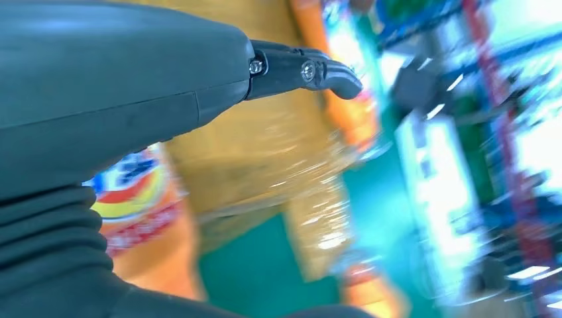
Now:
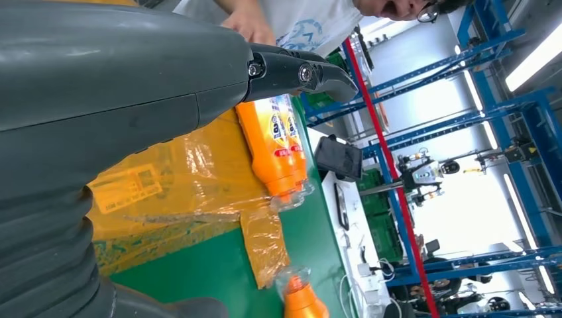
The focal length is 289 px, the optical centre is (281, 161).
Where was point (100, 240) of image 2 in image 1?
hidden
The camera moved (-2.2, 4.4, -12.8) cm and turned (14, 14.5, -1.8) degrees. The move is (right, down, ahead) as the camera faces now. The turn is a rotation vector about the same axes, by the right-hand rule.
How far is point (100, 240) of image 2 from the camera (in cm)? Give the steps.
Match in image 1: hidden, so can't triangulate
Estimated depth ≈ 26.2 cm
